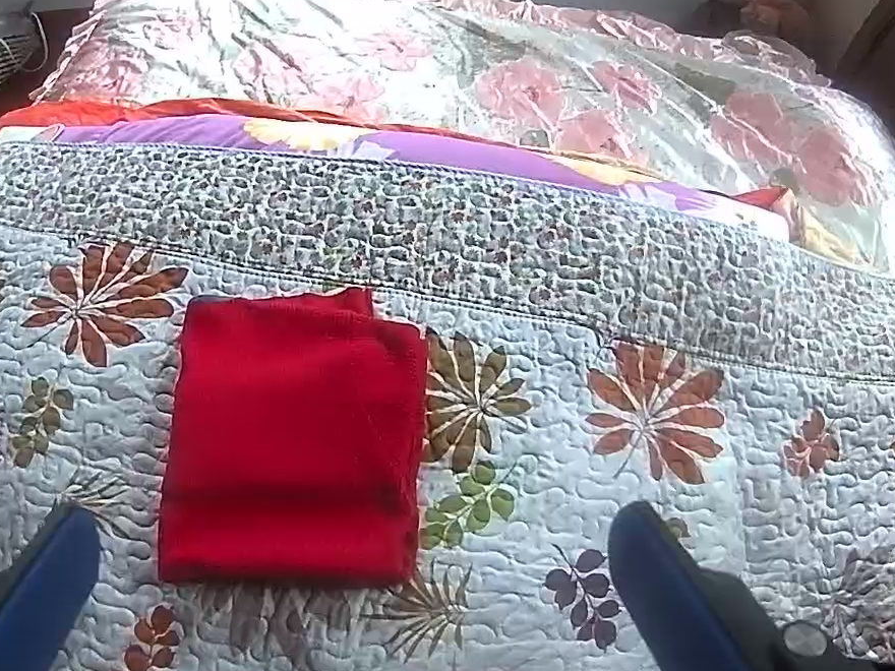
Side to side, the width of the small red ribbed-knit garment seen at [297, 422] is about 22.8 cm.
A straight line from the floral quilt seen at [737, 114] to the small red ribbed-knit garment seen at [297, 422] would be 117.4 cm long.
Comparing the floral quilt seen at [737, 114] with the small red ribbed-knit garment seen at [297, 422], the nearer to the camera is the small red ribbed-knit garment.
